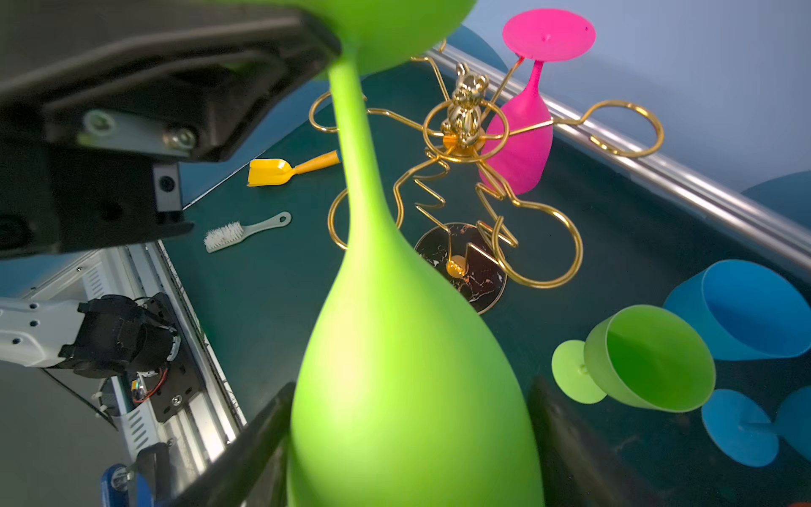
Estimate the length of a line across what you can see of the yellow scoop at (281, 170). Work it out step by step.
True size ≈ 18.7 cm
Edges: (248, 174), (335, 164)
Apparent size = √((335 − 248)² + (174 − 164)²) = 88 px
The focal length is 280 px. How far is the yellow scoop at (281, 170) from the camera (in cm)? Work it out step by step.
Depth = focal length × true size / apparent size = 280 × 18.7 / 88 = 59.5 cm
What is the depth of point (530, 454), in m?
0.07
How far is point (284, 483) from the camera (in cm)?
7.7
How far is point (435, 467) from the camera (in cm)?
6.0
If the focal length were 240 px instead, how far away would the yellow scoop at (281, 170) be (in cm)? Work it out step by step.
Depth = focal length × true size / apparent size = 240 × 18.7 / 88 = 51.0 cm
